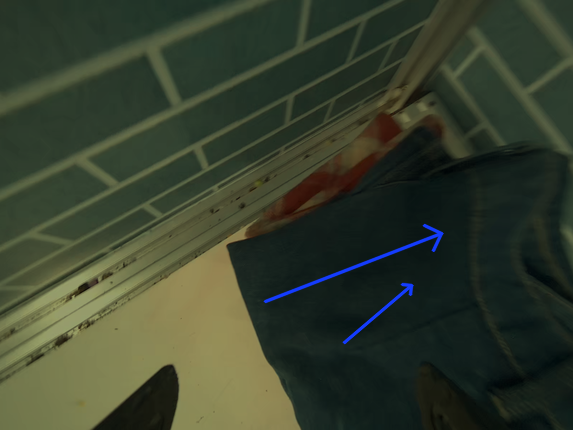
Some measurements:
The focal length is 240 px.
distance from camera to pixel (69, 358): 7.6 inches
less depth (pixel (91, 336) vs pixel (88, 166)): Pixel (88, 166)
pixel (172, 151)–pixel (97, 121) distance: 2.2 inches
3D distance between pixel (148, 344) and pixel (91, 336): 1.8 inches
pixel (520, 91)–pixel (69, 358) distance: 18.2 inches
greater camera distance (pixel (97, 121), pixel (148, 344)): Pixel (148, 344)
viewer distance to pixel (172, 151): 7.7 inches
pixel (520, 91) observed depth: 9.2 inches
